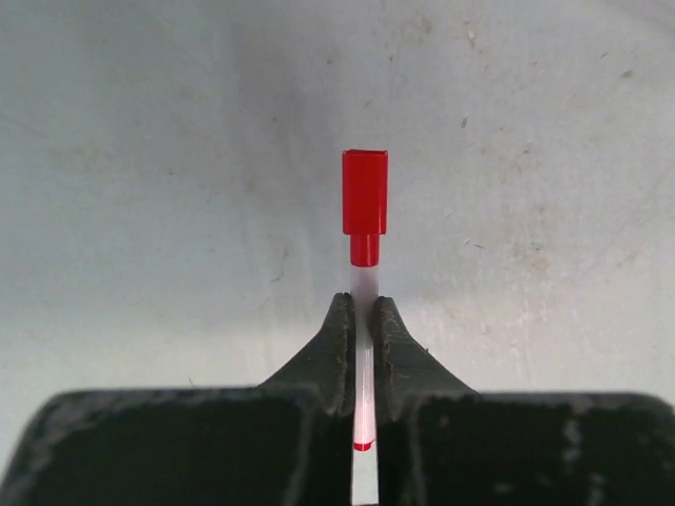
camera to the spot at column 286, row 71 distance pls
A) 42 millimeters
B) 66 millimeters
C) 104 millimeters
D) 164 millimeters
D
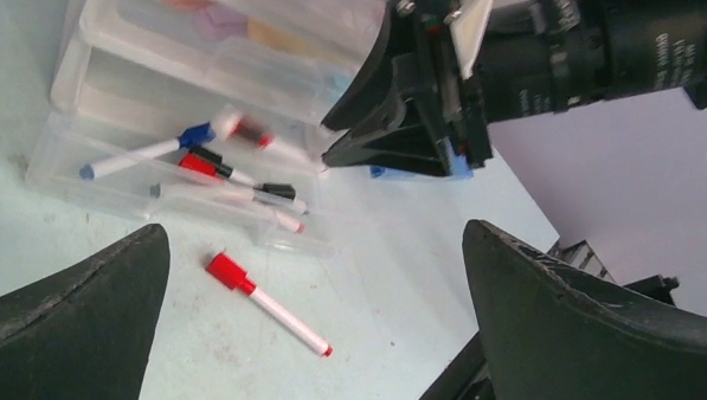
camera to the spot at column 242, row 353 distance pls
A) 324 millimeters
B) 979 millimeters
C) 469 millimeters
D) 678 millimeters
A
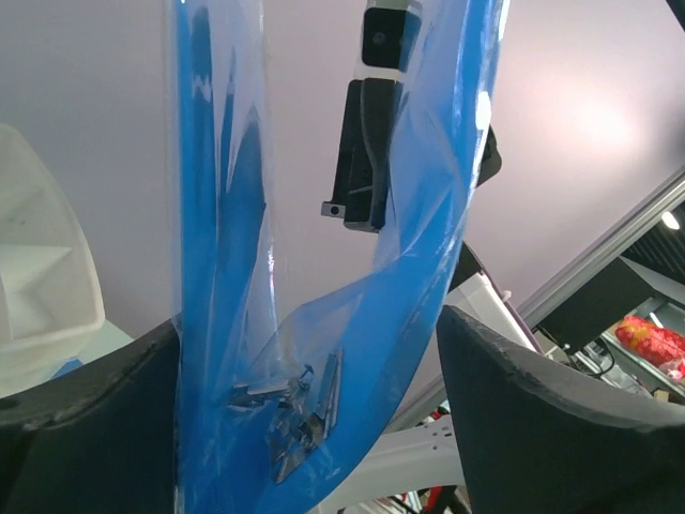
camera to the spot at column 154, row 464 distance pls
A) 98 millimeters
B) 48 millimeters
A
